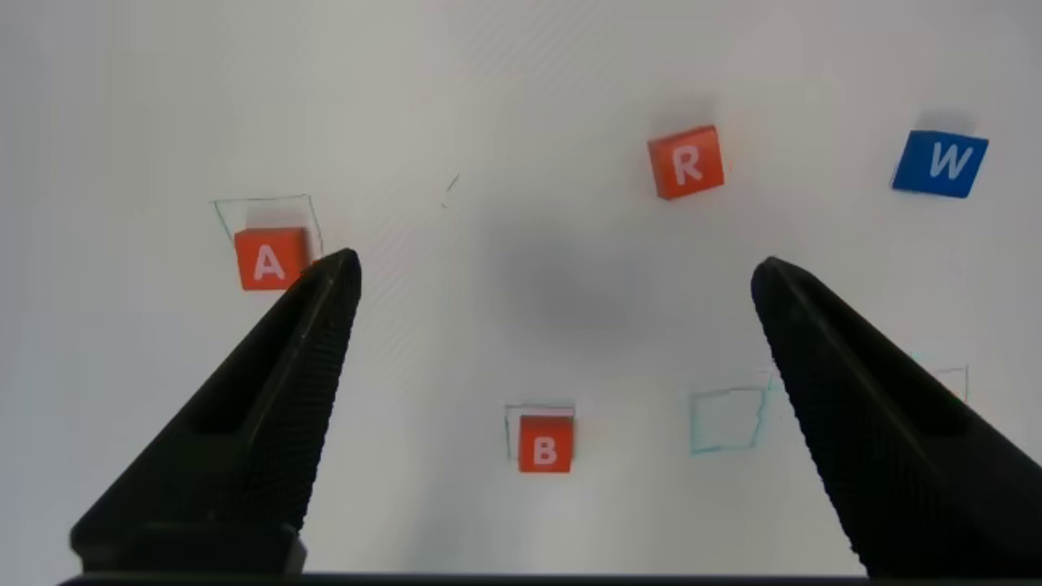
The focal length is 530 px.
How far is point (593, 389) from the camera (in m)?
0.303
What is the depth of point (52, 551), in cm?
32.5
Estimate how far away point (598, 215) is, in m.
0.274
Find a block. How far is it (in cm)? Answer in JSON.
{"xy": [941, 157], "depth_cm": 25.4}
